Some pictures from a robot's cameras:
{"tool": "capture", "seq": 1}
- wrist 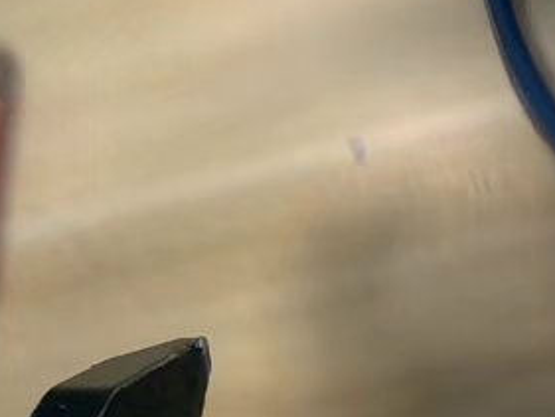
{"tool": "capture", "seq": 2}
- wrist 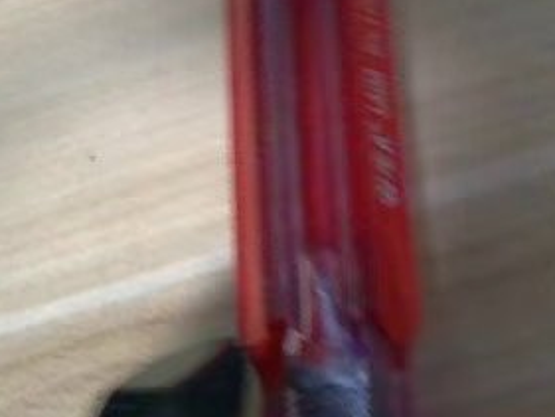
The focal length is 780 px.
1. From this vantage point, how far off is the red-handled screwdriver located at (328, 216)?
0.101 metres
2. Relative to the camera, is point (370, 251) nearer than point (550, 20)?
yes
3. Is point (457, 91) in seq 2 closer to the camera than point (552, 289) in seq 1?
yes
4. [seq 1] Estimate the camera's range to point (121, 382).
0.079 metres
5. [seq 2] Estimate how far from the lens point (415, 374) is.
0.108 metres
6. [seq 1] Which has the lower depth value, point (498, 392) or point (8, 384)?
point (498, 392)
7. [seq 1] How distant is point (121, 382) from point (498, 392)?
0.090 metres
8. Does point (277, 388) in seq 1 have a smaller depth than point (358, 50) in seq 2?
no
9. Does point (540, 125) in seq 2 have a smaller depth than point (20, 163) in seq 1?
yes
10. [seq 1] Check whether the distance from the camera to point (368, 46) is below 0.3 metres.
yes
